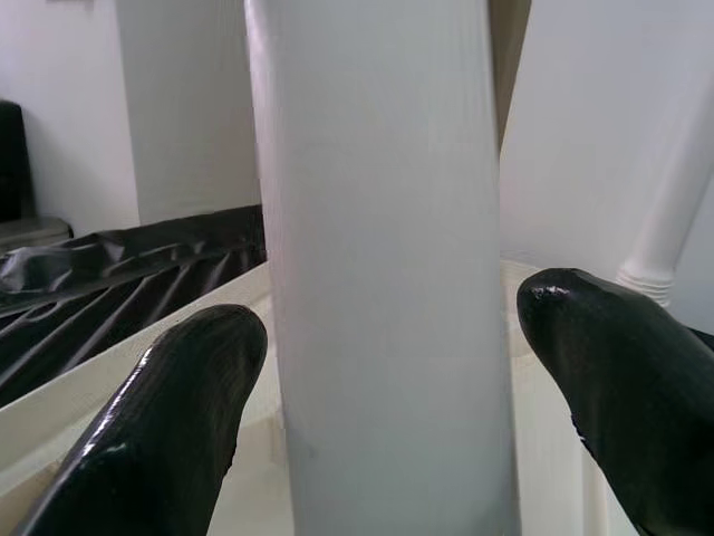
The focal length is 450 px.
* **point column 324, row 140 camera distance:** 0.08 metres
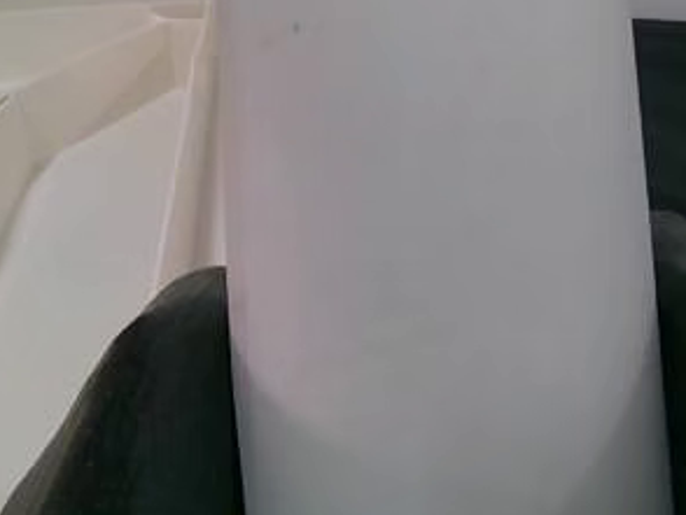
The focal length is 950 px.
* **point column 477, row 336 camera distance:** 0.06 metres
